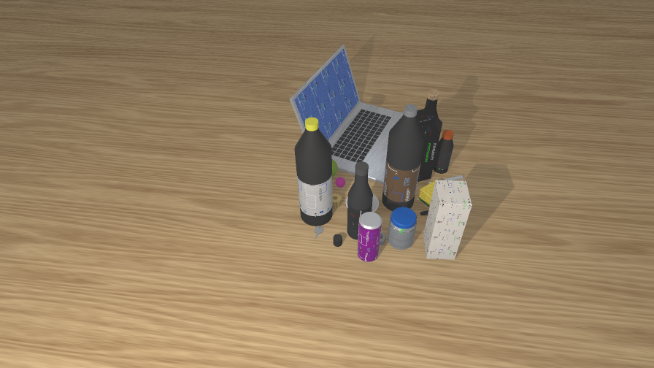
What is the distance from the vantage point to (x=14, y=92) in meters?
1.65

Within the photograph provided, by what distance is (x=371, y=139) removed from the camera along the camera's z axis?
4.536ft

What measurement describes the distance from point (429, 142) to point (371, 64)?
0.70 meters

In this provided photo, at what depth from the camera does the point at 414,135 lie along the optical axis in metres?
1.00

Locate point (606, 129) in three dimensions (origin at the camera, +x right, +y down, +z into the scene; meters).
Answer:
(0.921, -0.179, 1.416)

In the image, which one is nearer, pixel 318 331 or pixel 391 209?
pixel 318 331

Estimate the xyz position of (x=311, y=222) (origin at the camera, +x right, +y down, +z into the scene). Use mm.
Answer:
(-42, 101, 1137)

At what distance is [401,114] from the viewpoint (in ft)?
4.85

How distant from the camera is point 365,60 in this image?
1.77 metres

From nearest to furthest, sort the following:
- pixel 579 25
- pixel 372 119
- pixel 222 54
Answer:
pixel 372 119, pixel 222 54, pixel 579 25

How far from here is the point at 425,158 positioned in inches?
47.19

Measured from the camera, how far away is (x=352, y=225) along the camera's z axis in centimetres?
107.8

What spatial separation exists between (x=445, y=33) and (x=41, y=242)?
172.1 cm

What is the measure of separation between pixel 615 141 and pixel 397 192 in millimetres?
796

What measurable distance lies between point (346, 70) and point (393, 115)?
8.69 inches

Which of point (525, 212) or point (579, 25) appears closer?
point (525, 212)

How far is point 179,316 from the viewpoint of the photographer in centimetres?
96.5

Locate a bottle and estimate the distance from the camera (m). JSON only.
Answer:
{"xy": [358, 198], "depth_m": 1.008}
